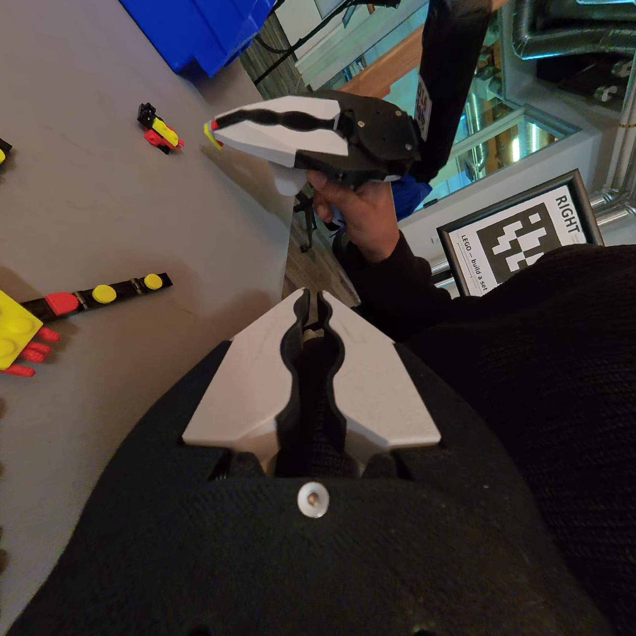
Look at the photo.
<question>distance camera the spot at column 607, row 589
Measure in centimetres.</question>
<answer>The depth is 11.2 centimetres.</answer>
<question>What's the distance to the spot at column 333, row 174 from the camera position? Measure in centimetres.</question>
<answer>20.4 centimetres.</answer>
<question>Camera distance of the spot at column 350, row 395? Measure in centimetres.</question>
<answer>Close to 7.6 centimetres.</answer>
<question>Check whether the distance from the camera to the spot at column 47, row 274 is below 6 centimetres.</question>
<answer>No</answer>
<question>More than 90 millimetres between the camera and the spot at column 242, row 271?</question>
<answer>Yes</answer>
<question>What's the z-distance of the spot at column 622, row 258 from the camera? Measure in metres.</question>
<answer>It's 0.215 metres away.</answer>
